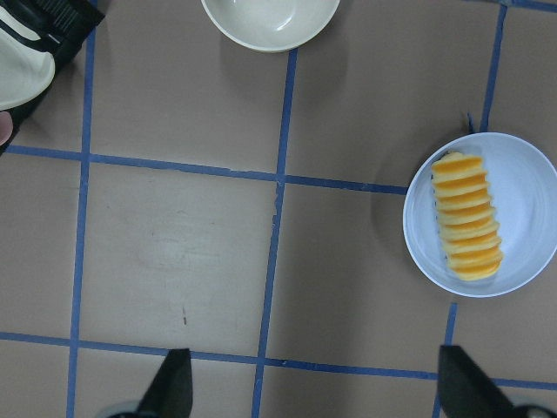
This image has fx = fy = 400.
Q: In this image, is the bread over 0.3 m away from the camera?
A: Yes.
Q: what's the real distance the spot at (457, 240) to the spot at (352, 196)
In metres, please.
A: 0.134 m.
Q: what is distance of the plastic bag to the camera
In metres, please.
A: No plastic bag in view.
